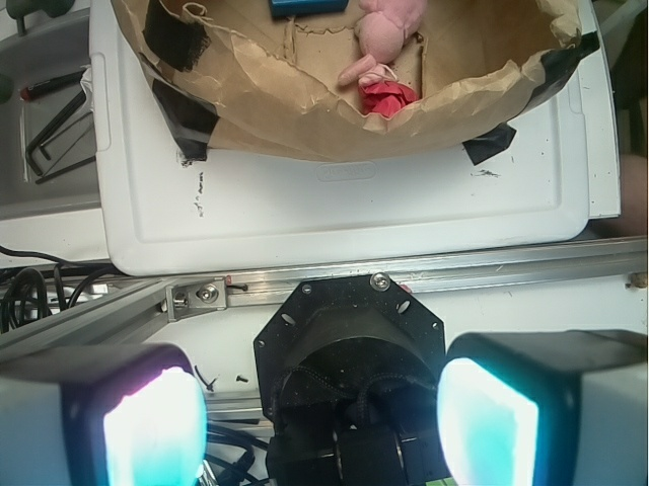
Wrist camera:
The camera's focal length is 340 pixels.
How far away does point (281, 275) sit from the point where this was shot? 27.8 centimeters
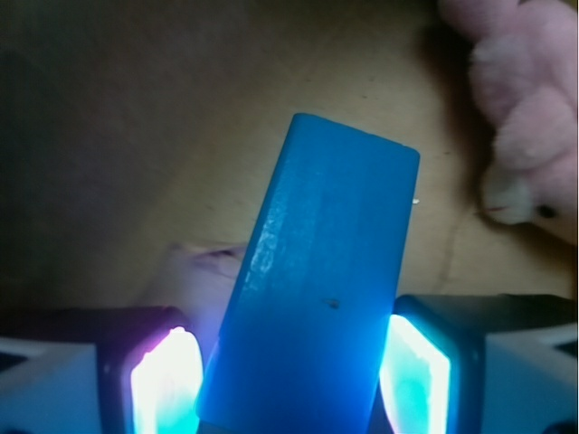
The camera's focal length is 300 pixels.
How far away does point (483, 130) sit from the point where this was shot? 7.9 centimeters
